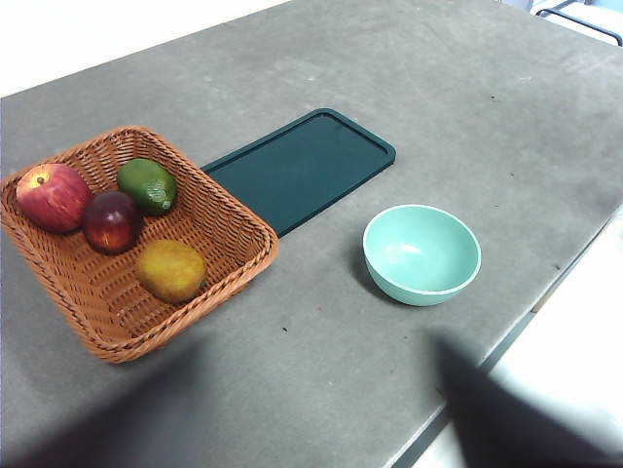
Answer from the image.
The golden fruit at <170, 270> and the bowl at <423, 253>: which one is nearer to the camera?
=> golden fruit
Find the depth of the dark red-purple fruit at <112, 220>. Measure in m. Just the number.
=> 0.46
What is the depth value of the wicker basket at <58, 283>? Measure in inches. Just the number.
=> 16
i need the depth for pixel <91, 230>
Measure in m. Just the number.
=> 0.46
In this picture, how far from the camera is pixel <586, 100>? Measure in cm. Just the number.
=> 75
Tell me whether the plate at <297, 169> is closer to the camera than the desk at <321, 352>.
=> No.
